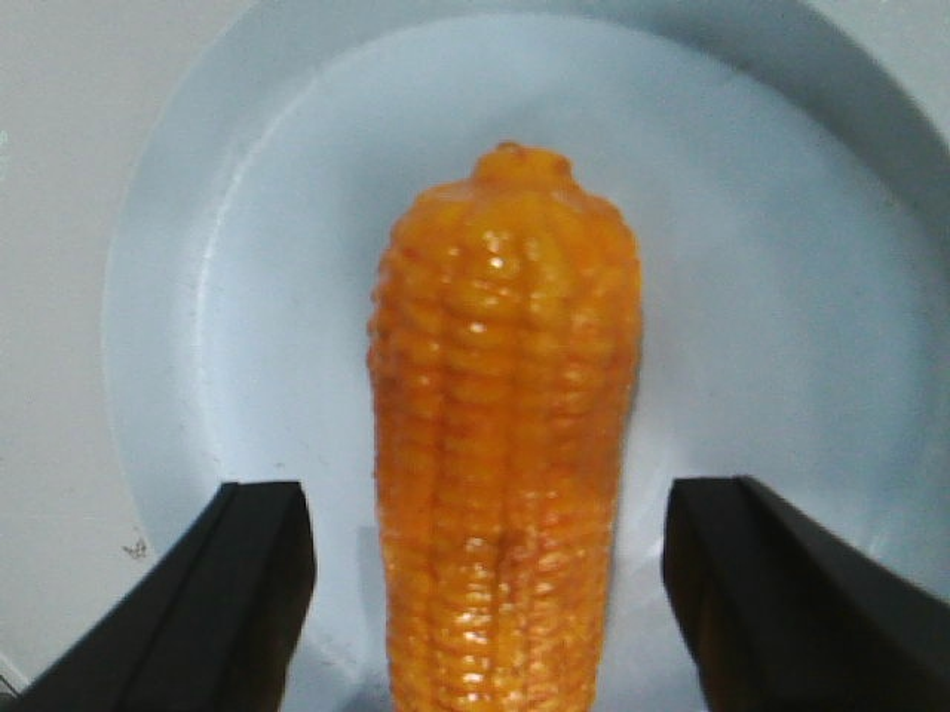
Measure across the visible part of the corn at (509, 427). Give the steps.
True size ≈ 4.4 cm
Edges: (376, 427), (624, 427)
Apparent size = 624 - 376 = 248 px
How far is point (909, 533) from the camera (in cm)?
13.1
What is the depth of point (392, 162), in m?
0.15
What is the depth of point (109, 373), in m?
0.18
